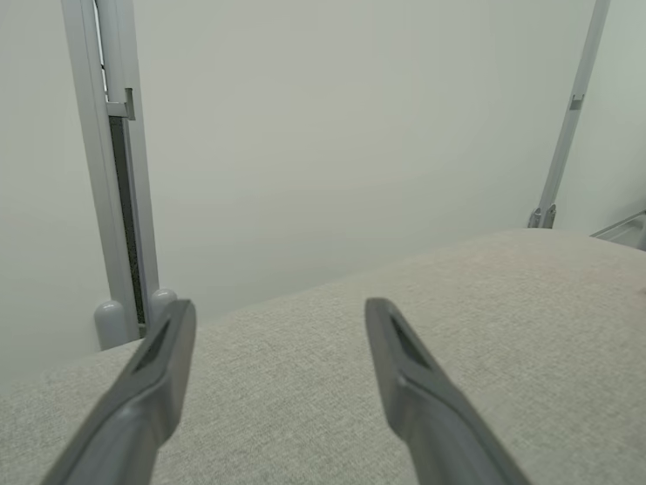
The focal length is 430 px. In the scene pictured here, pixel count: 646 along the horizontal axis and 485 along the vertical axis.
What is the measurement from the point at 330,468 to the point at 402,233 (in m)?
0.733

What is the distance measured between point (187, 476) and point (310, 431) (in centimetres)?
6.2

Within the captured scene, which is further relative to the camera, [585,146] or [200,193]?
[585,146]

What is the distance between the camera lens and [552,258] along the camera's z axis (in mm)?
481

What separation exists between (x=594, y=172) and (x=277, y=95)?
999 mm

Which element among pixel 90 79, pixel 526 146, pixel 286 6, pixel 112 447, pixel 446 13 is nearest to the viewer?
pixel 112 447

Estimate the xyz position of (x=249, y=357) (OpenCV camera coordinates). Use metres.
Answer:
(-0.046, 0.073, 0.264)

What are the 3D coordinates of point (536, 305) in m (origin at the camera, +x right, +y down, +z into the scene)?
(0.178, 0.053, 0.362)

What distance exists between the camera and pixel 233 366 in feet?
0.834

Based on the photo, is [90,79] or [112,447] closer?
[112,447]

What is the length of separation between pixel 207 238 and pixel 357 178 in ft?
0.951

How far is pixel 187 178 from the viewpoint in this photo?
575 millimetres

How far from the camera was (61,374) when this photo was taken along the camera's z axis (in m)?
0.248

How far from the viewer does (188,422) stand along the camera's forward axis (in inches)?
8.07

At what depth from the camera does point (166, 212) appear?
1.876 feet

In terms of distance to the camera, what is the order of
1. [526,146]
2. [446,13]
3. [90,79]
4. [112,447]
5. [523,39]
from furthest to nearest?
[526,146]
[523,39]
[446,13]
[90,79]
[112,447]

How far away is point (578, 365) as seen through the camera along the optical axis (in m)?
0.281

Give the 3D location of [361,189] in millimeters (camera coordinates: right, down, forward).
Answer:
(69, -93, 779)

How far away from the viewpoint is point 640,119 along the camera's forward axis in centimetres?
126.4

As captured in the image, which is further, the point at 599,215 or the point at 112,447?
the point at 599,215

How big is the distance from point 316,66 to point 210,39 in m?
0.166

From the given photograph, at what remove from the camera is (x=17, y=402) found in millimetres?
218

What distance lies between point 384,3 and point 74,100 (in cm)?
47.1
